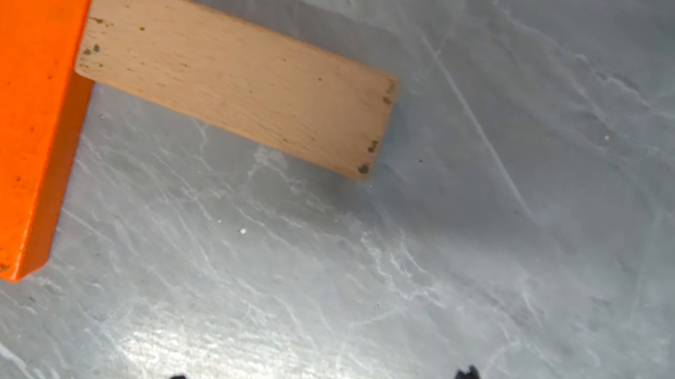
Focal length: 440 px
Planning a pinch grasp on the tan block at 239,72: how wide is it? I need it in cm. 2.8 cm
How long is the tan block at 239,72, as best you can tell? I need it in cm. 8.9 cm
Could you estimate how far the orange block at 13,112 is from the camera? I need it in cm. 12.8 cm
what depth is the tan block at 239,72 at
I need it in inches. 4.9 in
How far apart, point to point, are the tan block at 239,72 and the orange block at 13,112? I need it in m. 0.067 m
